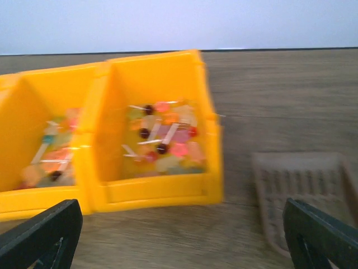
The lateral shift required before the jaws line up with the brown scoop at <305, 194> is 12.7cm to the right.
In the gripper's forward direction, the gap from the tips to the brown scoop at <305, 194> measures 10.4cm.
